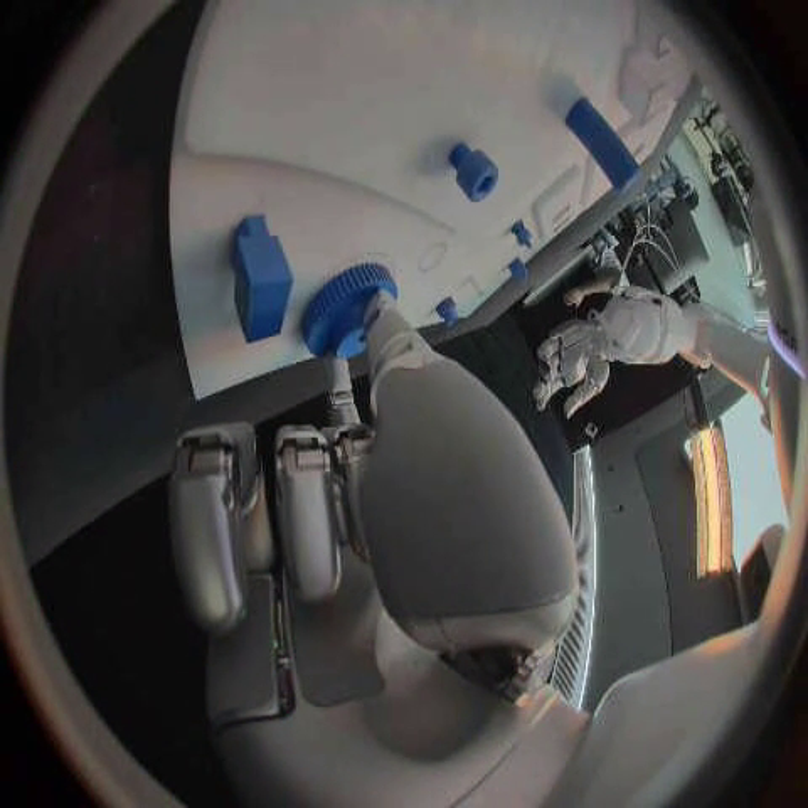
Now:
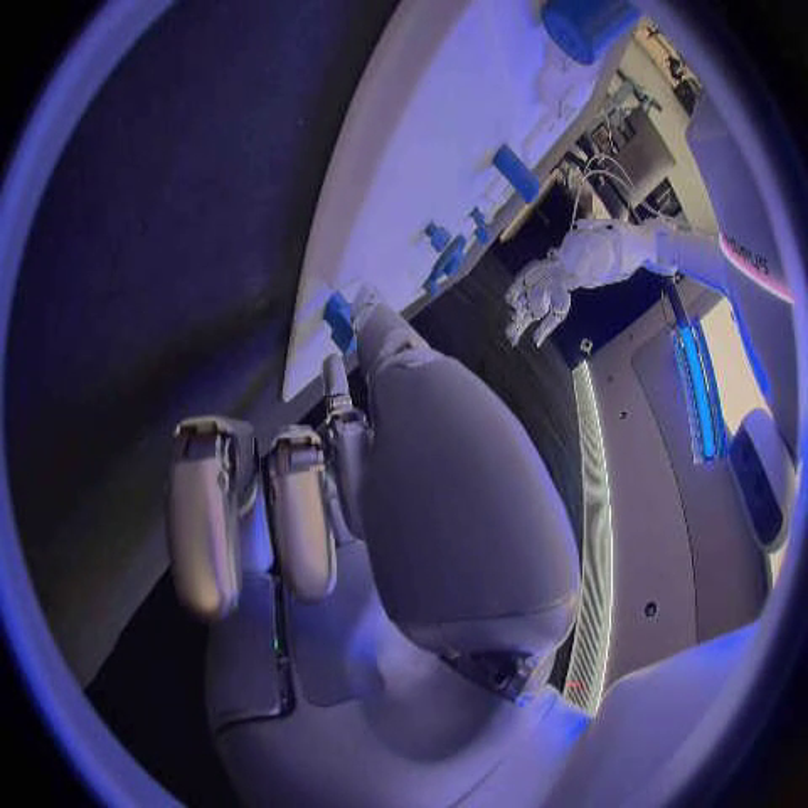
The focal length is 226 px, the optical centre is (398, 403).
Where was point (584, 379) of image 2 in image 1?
[585, 464]
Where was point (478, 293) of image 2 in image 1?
[494, 352]
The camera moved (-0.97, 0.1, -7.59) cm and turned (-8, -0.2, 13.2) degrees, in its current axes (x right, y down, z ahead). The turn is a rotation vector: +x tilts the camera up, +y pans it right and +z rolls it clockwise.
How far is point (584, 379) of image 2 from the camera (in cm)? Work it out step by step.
Same point in image 1: (585, 464)
Lens distortion: too large to triangulate
Depth by eye ~ 206.6 cm
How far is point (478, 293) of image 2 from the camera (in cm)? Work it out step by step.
Same point in image 1: (494, 352)
Lens distortion: too large to triangulate
Depth by eye ~ 151.5 cm
